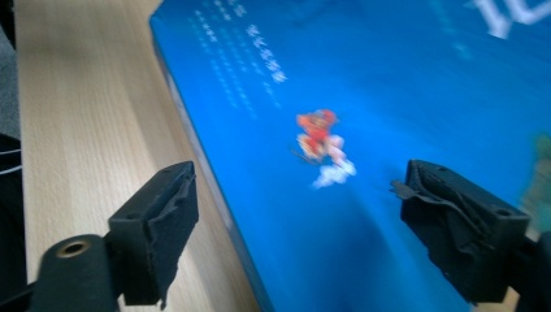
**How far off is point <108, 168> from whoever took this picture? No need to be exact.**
6 in

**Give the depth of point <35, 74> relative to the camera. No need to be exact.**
8 in

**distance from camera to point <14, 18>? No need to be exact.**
9 in

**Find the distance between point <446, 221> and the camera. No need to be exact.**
3 in

